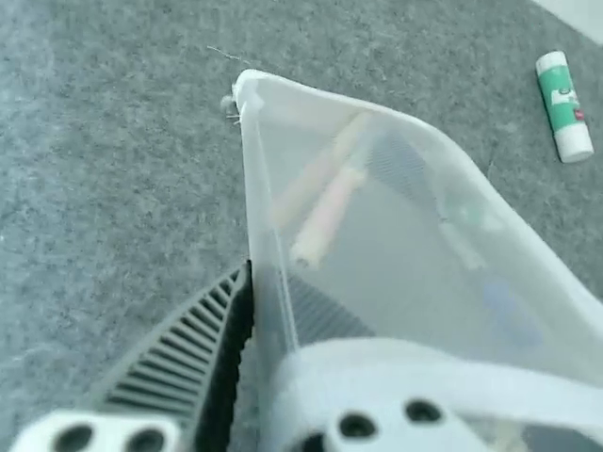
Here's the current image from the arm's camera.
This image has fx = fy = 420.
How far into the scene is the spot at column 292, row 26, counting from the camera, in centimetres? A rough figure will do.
About 30 cm
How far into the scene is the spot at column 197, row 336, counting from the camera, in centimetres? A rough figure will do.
About 10 cm
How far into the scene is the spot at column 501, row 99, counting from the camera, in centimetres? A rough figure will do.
About 33 cm
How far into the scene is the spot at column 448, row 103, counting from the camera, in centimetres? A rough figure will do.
About 31 cm
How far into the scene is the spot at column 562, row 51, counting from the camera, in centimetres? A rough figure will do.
About 37 cm
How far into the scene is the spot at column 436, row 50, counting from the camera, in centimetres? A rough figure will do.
About 33 cm
